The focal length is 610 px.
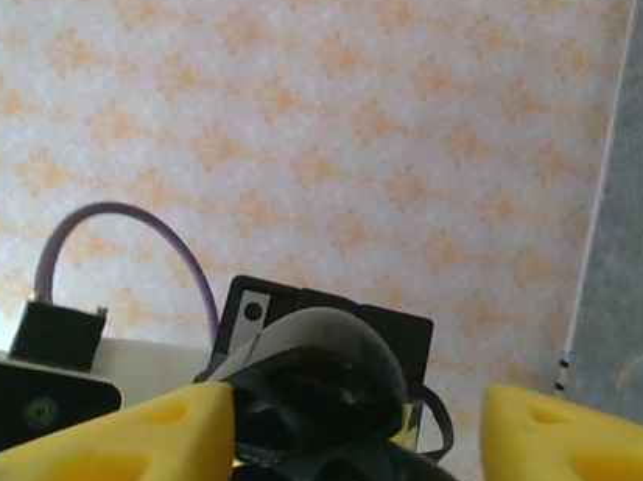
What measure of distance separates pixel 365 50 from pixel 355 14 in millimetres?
46

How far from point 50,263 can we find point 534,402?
0.760ft

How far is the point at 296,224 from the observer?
0.761m

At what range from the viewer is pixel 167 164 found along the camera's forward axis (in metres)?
0.734

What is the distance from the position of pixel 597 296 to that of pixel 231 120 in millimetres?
480

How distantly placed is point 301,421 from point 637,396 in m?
0.616

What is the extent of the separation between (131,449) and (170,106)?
27.39 inches

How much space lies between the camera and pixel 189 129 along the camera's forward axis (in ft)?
2.402

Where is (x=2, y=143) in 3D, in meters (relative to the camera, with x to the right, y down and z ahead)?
(-0.366, -0.112, 0.710)

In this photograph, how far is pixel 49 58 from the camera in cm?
70.5

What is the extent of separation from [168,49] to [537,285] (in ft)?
1.840

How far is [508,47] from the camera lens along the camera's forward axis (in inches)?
30.21

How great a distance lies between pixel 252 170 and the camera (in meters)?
0.747

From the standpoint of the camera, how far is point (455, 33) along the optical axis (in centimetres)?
75.7

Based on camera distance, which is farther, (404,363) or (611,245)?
(611,245)

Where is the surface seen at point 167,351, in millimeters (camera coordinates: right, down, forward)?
(-50, 35, 204)

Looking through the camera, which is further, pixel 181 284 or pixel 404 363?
pixel 181 284

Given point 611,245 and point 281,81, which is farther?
point 281,81

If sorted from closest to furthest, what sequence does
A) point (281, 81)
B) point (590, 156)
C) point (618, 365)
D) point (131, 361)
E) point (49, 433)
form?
point (49, 433) < point (131, 361) < point (618, 365) < point (281, 81) < point (590, 156)

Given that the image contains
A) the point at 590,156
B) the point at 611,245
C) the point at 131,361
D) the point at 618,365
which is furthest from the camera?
the point at 590,156

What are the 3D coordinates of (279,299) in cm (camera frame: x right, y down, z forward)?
(-1.3, 1.9, 20.2)

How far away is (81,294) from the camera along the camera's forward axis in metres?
0.739

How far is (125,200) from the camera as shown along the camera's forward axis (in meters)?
0.732
